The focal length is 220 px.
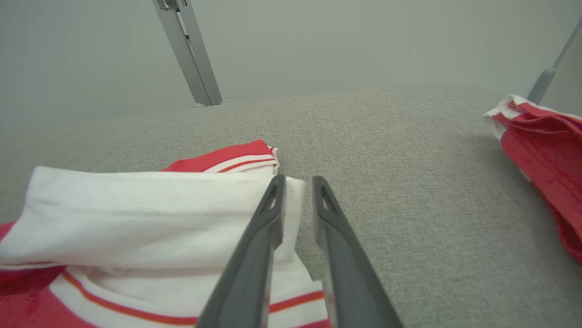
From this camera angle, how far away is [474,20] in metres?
0.510

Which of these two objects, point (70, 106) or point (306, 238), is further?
point (70, 106)

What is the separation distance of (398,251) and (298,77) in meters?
0.528

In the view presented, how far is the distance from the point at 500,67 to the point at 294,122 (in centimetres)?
67.8

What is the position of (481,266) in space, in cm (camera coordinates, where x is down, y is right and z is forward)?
(6.2, 11.2, 12.7)

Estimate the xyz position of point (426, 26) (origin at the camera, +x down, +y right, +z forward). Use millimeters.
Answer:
(-315, 319, 514)

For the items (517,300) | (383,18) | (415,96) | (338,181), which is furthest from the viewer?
(383,18)

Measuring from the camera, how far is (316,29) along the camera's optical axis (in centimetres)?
51.6

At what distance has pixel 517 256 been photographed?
0.425ft

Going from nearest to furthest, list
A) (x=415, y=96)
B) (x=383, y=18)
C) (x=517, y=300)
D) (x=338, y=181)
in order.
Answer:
1. (x=517, y=300)
2. (x=338, y=181)
3. (x=415, y=96)
4. (x=383, y=18)

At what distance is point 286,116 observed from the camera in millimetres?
276

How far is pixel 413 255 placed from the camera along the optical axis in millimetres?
136

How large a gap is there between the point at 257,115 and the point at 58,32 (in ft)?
1.919

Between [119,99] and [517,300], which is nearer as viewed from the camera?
[517,300]

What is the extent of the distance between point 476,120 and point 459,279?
19.1 centimetres

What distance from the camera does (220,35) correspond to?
519 millimetres

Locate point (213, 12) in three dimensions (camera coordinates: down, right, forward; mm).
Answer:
(-328, -169, 487)

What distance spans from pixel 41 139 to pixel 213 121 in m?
0.295

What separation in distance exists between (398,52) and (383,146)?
1.497 ft

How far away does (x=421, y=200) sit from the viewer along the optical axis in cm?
16.4

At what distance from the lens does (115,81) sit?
572 millimetres

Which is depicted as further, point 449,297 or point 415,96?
point 415,96

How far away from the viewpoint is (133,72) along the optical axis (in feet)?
1.840
